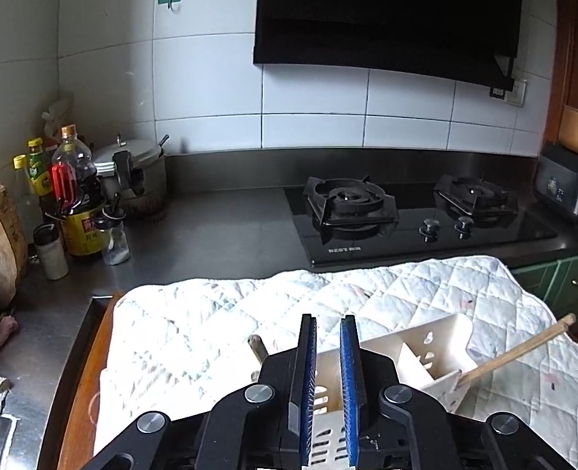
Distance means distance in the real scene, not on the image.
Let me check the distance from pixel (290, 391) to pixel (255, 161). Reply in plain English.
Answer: Measured point to point, pixel (290, 391) and pixel (255, 161) are 100.1 cm apart.
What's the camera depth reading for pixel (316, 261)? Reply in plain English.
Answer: The camera is separated from pixel (316, 261) by 70.4 cm.
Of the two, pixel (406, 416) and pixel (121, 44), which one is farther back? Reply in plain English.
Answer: When pixel (406, 416) and pixel (121, 44) are compared by camera distance, the farther is pixel (121, 44).
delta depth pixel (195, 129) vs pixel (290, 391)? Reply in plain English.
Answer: The depth gap between pixel (290, 391) and the farther pixel (195, 129) is 91.0 cm.
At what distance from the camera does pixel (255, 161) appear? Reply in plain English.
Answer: From where the picture was taken, pixel (255, 161) is about 104.4 cm away.
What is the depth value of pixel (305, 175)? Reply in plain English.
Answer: The camera sees pixel (305, 175) at a depth of 108.8 cm.
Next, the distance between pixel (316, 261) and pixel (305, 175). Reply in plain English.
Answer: The straight-line distance between pixel (316, 261) and pixel (305, 175) is 45.3 cm.
